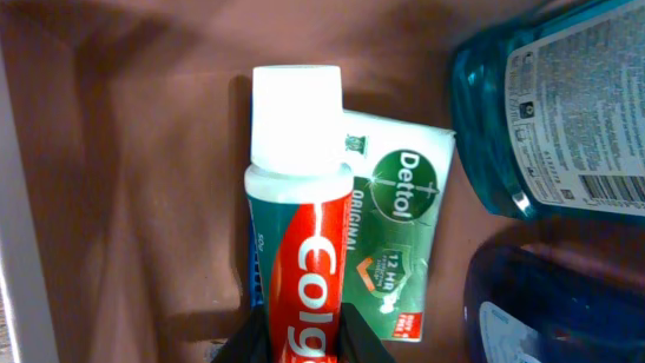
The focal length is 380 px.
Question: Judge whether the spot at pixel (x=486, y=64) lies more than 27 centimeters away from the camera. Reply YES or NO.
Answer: NO

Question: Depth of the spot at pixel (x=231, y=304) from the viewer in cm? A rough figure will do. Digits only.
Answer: 17

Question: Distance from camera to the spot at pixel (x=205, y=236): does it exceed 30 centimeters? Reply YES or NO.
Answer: NO

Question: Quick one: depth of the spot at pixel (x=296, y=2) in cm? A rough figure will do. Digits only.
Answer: 11

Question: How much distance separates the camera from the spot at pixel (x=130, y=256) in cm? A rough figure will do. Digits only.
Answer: 16

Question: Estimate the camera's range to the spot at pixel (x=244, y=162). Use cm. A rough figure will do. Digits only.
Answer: 17

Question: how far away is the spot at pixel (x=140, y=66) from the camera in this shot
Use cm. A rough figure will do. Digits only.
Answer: 14

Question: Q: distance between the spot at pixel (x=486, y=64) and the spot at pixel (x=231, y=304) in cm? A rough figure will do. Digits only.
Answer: 15

